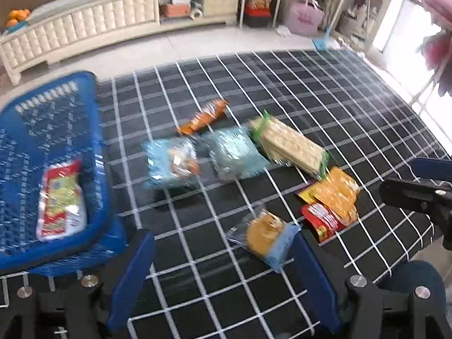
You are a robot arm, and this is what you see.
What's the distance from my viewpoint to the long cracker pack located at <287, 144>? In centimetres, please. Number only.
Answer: 34.7
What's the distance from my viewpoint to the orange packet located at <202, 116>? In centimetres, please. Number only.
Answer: 37.1
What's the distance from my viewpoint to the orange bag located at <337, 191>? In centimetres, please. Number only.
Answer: 32.3
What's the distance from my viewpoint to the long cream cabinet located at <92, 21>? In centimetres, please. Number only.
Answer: 110.0
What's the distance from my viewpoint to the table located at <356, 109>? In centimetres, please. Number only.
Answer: 45.3
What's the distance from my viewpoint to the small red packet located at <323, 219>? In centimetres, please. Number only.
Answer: 29.2
